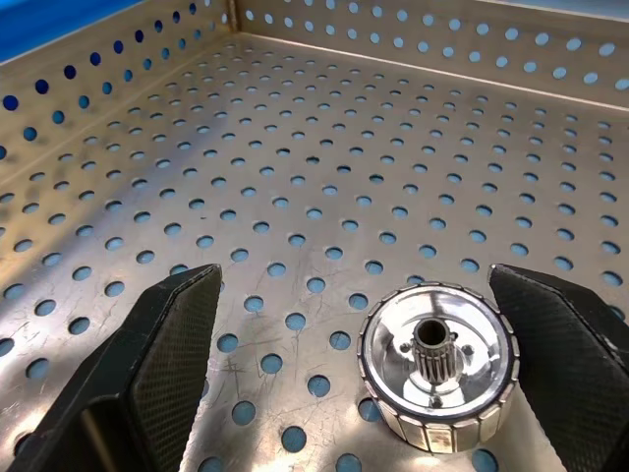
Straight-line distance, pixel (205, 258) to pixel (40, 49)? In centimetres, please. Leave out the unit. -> 11.9
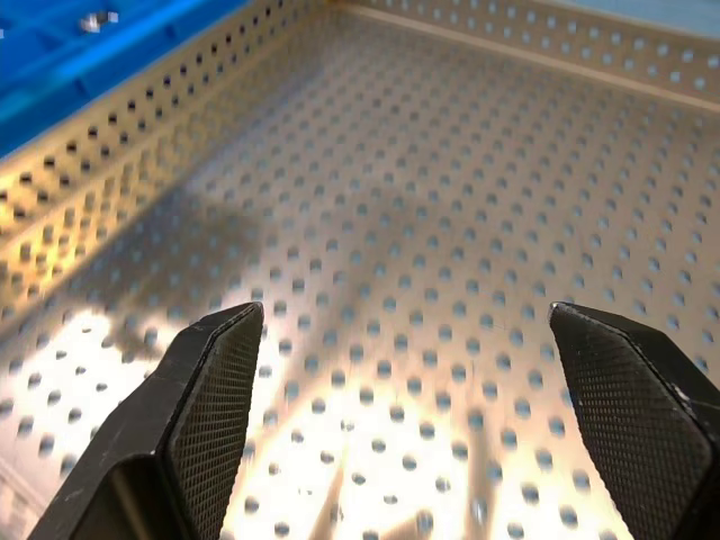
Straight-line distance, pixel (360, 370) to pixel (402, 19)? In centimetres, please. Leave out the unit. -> 30.7
